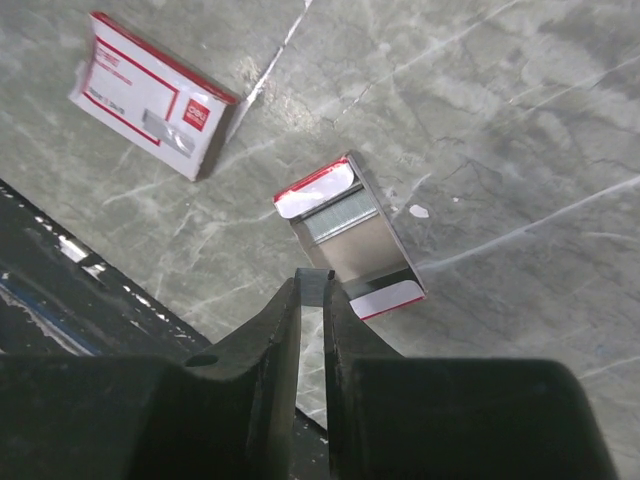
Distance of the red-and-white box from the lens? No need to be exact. The camera is 6 in from the red-and-white box.
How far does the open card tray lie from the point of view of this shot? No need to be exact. Looks like 7 in.
